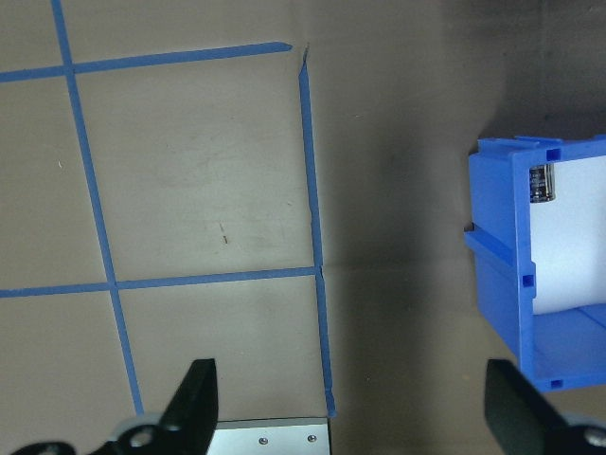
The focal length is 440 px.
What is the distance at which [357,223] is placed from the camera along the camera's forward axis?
0.471m

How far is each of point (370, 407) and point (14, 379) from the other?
17.21 inches

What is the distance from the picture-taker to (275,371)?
51.9 cm

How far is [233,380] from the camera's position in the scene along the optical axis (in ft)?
1.722

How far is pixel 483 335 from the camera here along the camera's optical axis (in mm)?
497

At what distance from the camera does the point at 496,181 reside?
381 millimetres

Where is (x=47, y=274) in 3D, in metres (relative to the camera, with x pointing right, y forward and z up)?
(-0.296, 0.500, -0.053)

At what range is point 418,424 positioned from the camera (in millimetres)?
529

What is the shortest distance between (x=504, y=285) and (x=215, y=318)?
0.309 meters

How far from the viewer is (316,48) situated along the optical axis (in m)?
0.430

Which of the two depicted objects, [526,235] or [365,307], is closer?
[526,235]

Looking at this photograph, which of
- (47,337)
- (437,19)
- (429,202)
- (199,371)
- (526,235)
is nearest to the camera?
(199,371)

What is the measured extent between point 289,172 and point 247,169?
0.145 feet

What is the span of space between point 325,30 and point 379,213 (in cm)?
19.1

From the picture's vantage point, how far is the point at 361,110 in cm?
44.3

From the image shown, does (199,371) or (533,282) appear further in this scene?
(533,282)

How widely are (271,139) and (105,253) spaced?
0.745 ft

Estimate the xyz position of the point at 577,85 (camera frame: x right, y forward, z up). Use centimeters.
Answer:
(26.5, 42.8, 13.9)

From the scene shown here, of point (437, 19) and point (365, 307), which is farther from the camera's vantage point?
point (365, 307)

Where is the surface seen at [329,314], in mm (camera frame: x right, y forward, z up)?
(25, 499, -98)

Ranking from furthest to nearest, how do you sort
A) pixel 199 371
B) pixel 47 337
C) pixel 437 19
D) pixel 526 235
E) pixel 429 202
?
pixel 47 337 > pixel 429 202 > pixel 437 19 > pixel 526 235 > pixel 199 371

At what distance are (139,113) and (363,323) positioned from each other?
0.332m

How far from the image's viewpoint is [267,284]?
1.617 feet
